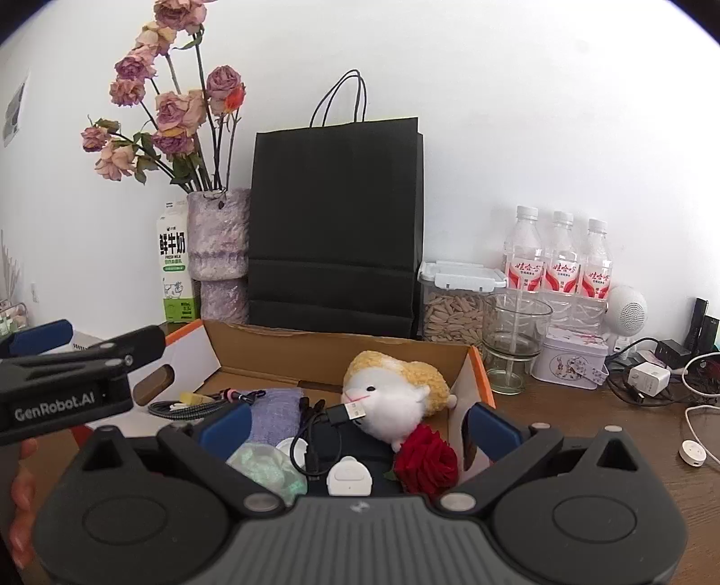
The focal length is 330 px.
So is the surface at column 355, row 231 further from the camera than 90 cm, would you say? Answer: nope
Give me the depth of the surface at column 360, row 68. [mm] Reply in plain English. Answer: The surface at column 360, row 68 is at a depth of 446 mm.
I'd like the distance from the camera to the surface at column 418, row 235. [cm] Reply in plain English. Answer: Measured from the camera, the surface at column 418, row 235 is 43.0 cm away.
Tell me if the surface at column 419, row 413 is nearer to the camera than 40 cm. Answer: yep
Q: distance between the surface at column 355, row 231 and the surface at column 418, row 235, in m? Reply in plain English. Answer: Measured point to point, the surface at column 355, row 231 and the surface at column 418, row 235 are 0.083 m apart.
